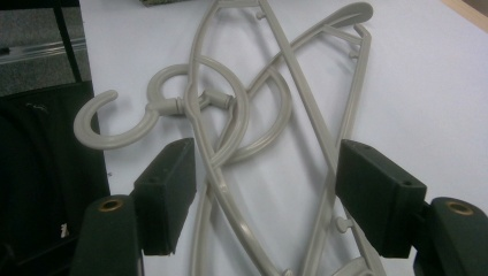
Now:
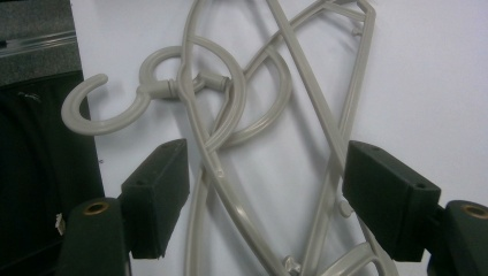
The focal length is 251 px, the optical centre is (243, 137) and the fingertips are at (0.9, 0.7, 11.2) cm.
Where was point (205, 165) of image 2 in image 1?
[210, 180]
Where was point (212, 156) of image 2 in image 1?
[216, 172]
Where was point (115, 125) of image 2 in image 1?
[124, 141]
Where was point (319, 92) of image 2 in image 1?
[317, 110]
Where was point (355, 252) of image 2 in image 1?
[350, 266]
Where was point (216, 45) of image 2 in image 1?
[221, 64]
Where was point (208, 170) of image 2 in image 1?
[213, 185]
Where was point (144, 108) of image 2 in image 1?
[152, 125]
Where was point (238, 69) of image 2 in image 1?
[242, 88]
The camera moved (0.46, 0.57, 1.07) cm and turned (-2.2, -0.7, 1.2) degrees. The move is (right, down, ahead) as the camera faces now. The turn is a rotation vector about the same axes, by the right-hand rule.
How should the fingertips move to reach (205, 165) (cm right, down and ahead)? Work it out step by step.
Match in image 1: (210, 180)
Lens distortion: small
Without the rotation = (210, 180) rotated by (2.2, 0.7, -1.2) degrees = (214, 171)
Disparity in x = 214 - 205 = 9 px, too small to triangulate
Depth ≈ 17.4 cm
Right of the camera = (x - centre x) * depth / focal length = (205 - 243) * 17.4 / 251 = -2.6 cm
Down from the camera = (y - centre y) * depth / focal length = (165 - 137) * 17.4 / 251 = 1.9 cm
From the fingertips = (right, down, depth) - fingertips = (-2.6, 1.9, 17.4) - (0.9, 0.7, 11.2) = (-3.5, 1.2, 6.2) cm
Between the fingers? no
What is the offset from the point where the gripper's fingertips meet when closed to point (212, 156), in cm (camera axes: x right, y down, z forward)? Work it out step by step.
Match in image 1: (216, 172)
Lens distortion: small
Without the rotation = (216, 172) rotated by (2.2, 0.7, -1.2) degrees = (220, 163)
Disparity in x = 220 - 212 = 8 px, too small to triangulate
Depth ≈ 17.8 cm
Right of the camera = (x - centre x) * depth / focal length = (212 - 243) * 17.8 / 251 = -2.2 cm
Down from the camera = (y - centre y) * depth / focal length = (156 - 137) * 17.8 / 251 = 1.3 cm
From the fingertips = (right, down, depth) - fingertips = (-2.2, 1.3, 17.8) - (0.9, 0.7, 11.2) = (-3.1, 0.6, 6.6) cm
Between the fingers? no
